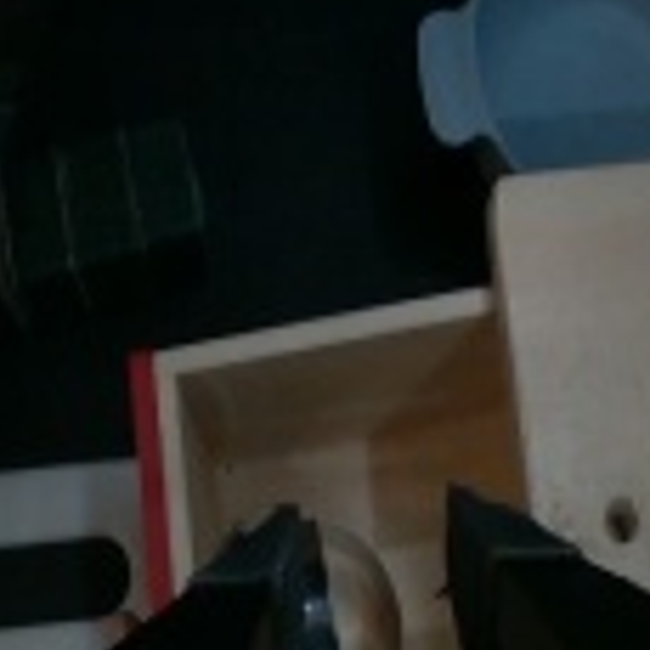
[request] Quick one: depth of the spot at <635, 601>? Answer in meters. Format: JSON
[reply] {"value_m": 0.10}
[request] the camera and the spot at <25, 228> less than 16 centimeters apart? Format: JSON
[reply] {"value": false}
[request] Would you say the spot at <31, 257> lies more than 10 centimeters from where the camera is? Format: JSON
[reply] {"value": true}
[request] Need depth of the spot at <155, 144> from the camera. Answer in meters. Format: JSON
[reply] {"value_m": 0.32}
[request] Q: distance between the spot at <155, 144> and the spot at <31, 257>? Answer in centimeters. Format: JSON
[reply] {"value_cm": 5}
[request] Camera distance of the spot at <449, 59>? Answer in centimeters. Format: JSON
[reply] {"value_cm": 33}
